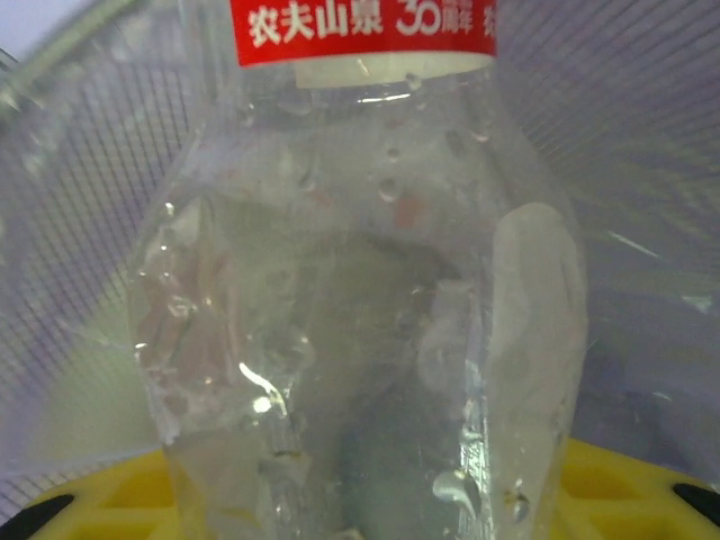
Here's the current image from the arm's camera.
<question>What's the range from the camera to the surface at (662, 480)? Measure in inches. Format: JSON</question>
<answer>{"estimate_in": 2.5}</answer>
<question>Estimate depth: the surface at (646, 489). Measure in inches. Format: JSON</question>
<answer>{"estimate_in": 2.4}</answer>
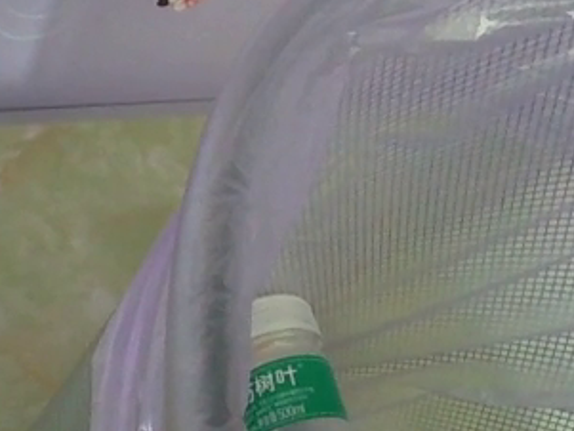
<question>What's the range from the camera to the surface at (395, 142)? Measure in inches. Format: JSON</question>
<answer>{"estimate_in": 9.6}</answer>
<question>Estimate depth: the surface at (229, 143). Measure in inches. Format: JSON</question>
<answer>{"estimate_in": 4.1}</answer>
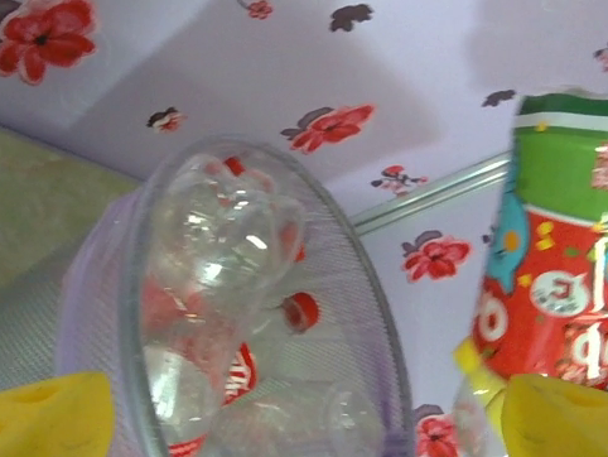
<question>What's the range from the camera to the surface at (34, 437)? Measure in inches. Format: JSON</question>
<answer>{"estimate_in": 2.7}</answer>
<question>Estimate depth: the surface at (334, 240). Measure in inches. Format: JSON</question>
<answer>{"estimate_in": 15.8}</answer>
